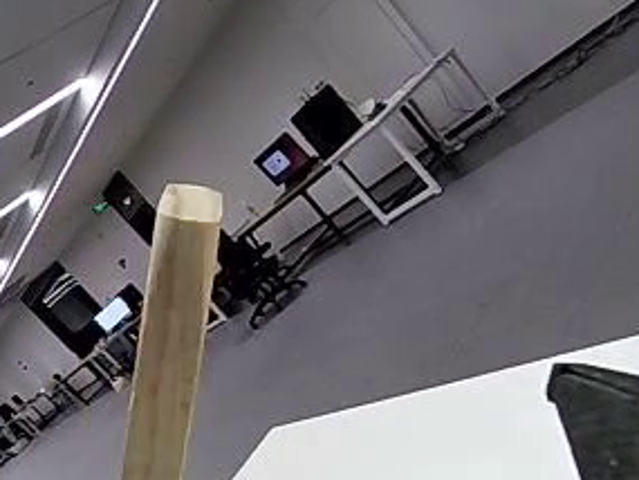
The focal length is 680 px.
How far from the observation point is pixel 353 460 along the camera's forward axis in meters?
0.66

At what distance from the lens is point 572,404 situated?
0.303ft

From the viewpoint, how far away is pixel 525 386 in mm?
563

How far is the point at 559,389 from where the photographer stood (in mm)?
96
